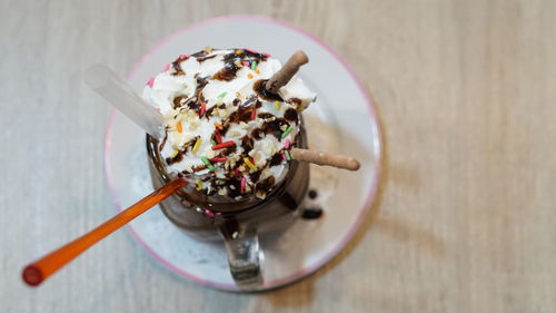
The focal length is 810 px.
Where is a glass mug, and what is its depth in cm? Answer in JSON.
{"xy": [234, 213], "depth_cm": 46.1}
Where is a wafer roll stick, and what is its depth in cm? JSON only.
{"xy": [286, 71], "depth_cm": 40.0}
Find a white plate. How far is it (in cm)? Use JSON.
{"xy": [324, 129], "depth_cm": 55.2}
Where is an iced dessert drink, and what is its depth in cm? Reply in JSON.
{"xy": [229, 148], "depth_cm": 42.7}
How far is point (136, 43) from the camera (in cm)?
57.9
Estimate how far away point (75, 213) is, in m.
0.567
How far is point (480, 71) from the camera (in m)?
0.583
